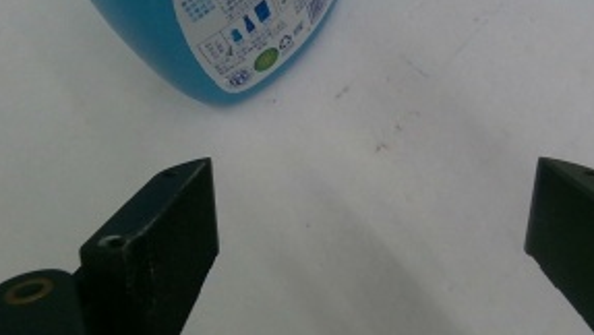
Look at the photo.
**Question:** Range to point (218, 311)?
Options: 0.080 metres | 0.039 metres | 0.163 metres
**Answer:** 0.163 metres

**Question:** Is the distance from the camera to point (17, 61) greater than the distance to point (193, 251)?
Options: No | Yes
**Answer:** Yes

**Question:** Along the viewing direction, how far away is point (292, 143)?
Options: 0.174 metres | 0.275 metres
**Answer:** 0.174 metres

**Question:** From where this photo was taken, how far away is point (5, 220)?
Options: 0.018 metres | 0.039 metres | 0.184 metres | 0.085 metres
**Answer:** 0.184 metres

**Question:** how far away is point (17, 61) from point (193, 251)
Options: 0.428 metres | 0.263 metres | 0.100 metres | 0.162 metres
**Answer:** 0.162 metres

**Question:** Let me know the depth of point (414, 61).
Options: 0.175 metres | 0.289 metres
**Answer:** 0.175 metres

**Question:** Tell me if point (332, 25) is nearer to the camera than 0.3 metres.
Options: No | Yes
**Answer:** Yes

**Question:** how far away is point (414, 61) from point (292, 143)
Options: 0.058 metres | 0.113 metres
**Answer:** 0.058 metres

